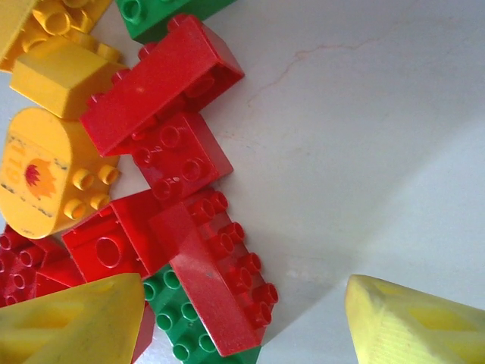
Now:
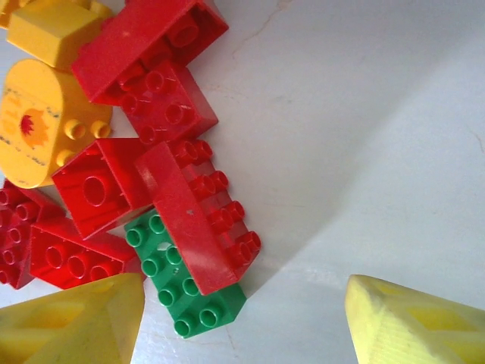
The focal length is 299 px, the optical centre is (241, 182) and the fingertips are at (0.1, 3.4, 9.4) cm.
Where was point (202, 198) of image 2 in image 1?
[220, 258]
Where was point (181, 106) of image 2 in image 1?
[198, 162]
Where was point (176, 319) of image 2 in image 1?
out of view
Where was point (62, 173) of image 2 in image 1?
[73, 233]
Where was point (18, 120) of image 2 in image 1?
[23, 170]
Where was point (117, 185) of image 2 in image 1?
[132, 248]
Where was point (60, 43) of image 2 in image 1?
[68, 94]
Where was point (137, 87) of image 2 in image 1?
[150, 138]
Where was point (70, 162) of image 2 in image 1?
[83, 223]
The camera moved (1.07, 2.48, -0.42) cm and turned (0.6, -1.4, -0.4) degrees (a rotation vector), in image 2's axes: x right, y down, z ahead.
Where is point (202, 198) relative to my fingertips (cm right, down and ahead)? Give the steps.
Same point in image 1: (220, 258)
Lens distortion: small
Without the rotation = (220, 258) rotated by (-0.6, 1.4, 0.4) degrees = (227, 261)
Parallax in y = 261 - 198 = 63 px
Pixels from centre = 261 - 182 = 79 px
Depth = (focal length * move down - pixels from centre * move ahead) / parallax = (299 * 2.48 - 79 * (-0.42)) / 63 = (741.52 - (-33.18)) / 63 = 774.7 / 63 = 12.3 cm
Right of the camera = (x - centre x) * depth / focal length = (202 - 241) * 12.3 / 299 = -1.6 cm
Down from the camera = (y - centre y) * depth / focal length = (198 - 182) * 12.3 / 299 = 0.7 cm
From the fingertips = (right, down, depth) - fingertips = (-1.6, 0.7, 12.3) - (0.1, 3.4, 9.4) = (-1.7, -2.7, 2.9) cm
Between the fingers? no
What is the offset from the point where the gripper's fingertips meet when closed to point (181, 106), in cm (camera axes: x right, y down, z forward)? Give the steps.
Same point in image 1: (198, 162)
Lens distortion: small
Without the rotation = (198, 162) rotated by (-0.6, 1.4, 0.4) degrees = (206, 165)
Parallax in y = 165 - 106 = 59 px
Pixels from centre = 165 - 182 = -17 px
Depth = (focal length * move down - pixels from centre * move ahead) / parallax = (299 * 2.48 - (-17) * (-0.42)) / 59 = (741.52 - 7.14) / 59 = 734.38 / 59 = 12.4 cm
Right of the camera = (x - centre x) * depth / focal length = (181 - 241) * 12.4 / 299 = -2.5 cm
Down from the camera = (y - centre y) * depth / focal length = (106 - 182) * 12.4 / 299 = -3.2 cm
From the fingertips = (right, down, depth) - fingertips = (-2.5, -3.2, 12.4) - (0.1, 3.4, 9.4) = (-2.6, -6.6, 3.0) cm
Between the fingers? no
